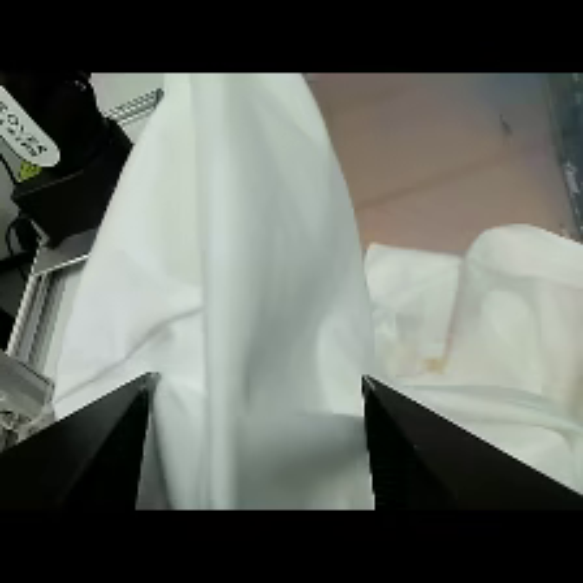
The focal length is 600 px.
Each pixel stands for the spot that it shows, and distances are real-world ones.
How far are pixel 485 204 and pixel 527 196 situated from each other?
34 millimetres

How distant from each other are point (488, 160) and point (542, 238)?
116mm

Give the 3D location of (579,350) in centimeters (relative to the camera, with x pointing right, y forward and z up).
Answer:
(23.2, 42.6, -1.9)

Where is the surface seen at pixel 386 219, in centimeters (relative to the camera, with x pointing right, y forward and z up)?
(12.8, 57.3, 10.0)

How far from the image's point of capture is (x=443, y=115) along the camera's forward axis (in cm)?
63.0

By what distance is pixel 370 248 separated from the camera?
559mm

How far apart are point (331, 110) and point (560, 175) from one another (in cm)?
28.6

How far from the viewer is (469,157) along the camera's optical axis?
58.2 cm

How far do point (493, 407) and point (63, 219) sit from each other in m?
0.529

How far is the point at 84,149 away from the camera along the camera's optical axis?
0.644 metres

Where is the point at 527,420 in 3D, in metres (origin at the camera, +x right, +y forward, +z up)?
(0.184, 0.402, -0.065)

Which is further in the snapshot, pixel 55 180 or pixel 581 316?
pixel 55 180

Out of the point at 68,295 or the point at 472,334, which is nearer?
the point at 472,334

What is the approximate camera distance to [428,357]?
1.557ft

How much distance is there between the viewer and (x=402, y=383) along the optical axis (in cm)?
46.8

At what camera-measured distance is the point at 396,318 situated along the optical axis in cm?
50.9

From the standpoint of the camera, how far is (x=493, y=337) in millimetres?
455

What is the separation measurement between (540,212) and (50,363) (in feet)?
1.630

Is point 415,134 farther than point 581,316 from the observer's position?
Yes

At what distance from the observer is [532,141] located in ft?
1.832

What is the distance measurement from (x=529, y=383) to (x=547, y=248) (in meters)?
0.126
